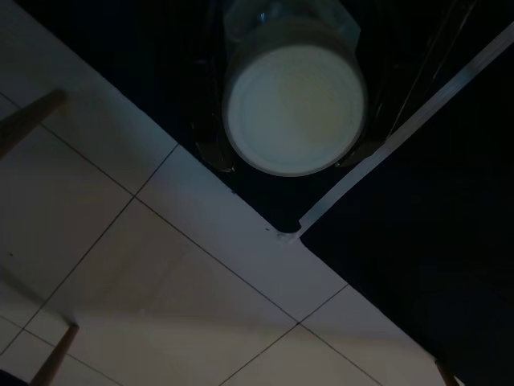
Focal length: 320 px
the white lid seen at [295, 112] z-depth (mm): 73
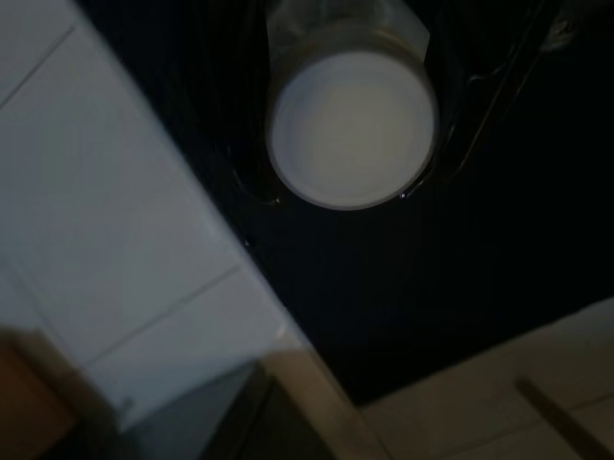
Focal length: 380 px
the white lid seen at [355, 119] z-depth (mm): 74
